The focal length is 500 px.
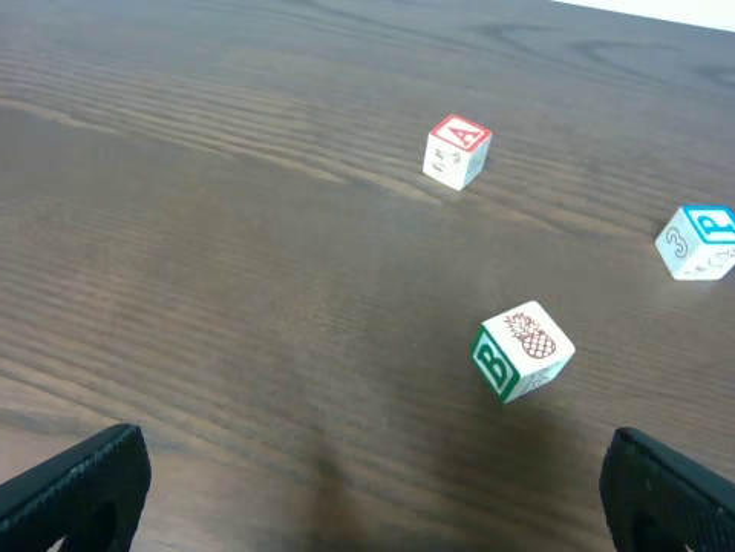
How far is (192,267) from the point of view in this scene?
0.27 metres

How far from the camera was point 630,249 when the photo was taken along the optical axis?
0.29 metres

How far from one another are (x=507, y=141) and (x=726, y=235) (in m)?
0.15

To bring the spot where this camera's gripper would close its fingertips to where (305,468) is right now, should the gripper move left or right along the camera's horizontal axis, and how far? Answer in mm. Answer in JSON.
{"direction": "left", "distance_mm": 25}

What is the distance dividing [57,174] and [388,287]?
0.712 feet

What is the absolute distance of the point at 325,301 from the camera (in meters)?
0.26

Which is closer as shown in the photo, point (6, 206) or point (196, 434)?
point (196, 434)

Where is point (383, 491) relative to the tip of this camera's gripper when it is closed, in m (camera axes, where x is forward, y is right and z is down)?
(0.105, 0.007, 0.053)

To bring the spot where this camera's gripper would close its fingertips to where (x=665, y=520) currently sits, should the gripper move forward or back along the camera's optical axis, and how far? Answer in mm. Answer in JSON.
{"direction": "back", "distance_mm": 20}

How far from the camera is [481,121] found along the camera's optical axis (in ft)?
1.20

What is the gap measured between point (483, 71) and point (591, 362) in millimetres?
273

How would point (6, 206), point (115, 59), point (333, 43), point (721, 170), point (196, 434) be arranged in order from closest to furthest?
1. point (196, 434)
2. point (6, 206)
3. point (721, 170)
4. point (115, 59)
5. point (333, 43)

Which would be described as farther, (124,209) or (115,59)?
(115,59)

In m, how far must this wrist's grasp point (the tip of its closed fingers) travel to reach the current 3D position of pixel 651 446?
0.05

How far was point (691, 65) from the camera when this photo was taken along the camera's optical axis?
443 mm

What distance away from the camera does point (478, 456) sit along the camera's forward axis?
212mm

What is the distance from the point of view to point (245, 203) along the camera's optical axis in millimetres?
299

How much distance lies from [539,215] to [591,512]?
172mm

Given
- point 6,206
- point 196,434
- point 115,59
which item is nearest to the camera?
point 196,434

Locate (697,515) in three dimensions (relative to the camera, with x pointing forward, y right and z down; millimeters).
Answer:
(68, 46, 33)

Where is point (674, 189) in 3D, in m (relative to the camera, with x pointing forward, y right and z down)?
(0.331, 0.207, -0.058)

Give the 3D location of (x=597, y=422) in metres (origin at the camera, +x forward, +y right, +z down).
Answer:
(0.224, 0.105, 0.067)

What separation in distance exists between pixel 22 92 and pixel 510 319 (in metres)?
0.37

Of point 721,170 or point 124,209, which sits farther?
point 721,170

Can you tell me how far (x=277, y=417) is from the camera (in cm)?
21.7

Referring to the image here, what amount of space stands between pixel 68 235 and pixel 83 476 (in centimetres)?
23.9

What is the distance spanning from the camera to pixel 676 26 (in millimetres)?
492
